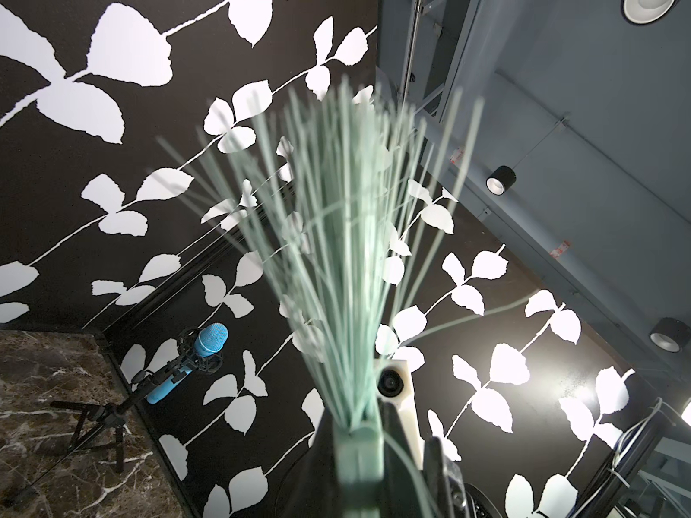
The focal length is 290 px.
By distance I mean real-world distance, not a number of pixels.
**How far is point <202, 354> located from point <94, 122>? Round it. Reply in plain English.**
Somewhere around 0.39 m.

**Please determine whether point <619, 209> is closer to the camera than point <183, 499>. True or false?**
False.

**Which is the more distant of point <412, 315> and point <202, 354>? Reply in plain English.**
Point <412, 315> sits farther back.

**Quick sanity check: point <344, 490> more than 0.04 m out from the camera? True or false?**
True.

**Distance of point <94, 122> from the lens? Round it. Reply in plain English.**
About 0.44 m from the camera.

